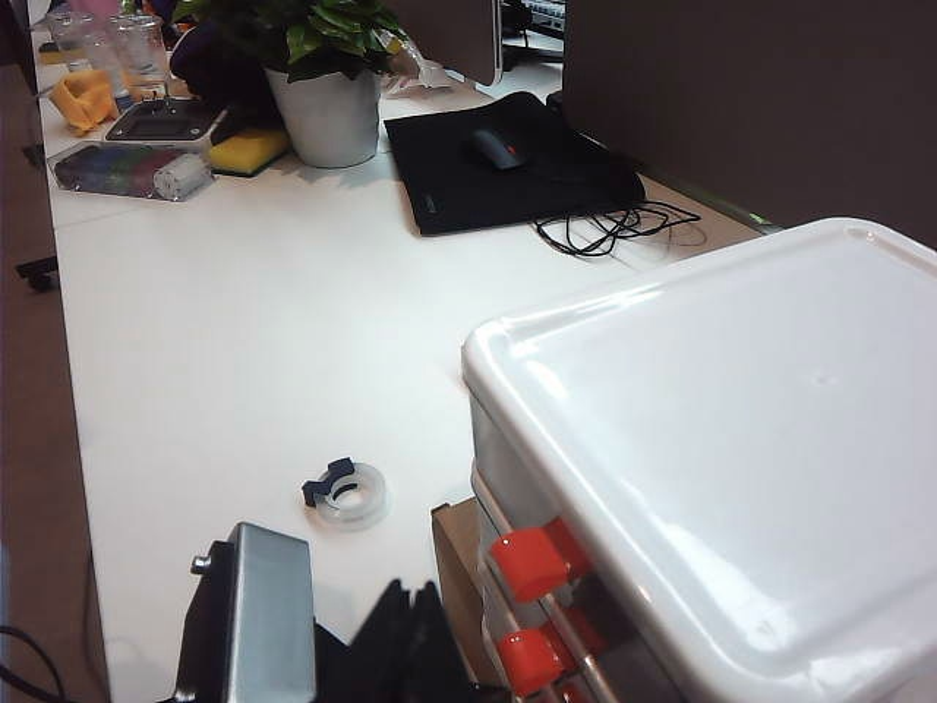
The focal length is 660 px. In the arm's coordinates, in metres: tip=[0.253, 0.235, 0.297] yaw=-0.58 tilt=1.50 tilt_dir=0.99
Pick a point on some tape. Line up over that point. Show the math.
Tape: at (349, 494)
Spot straight below the gripper: below the picture
Gap right in the picture: about -0.088 m
Gap up in the picture: about 0.270 m
Picture right, in the arm's axes = (cos(yaw), sin(yaw)) = (cos(-0.58), sin(-0.58)) = (0.836, -0.548)
Picture up, in the arm's axes = (-sin(yaw), cos(yaw)) = (0.548, 0.836)
Move = gap right * picture right + gap up * picture up = -0.088 * (0.836, -0.548) + 0.270 * (0.548, 0.836) = (0.074, 0.274) m
Target = tip + move = (0.253, 0.235) + (0.074, 0.274) = (0.327, 0.509) m
Length of the move = sqrt(0.074^2 + 0.274^2) = 0.284 m
Lined up to begin with (within 0.02 m)? 0.284 >= 0.02, so no
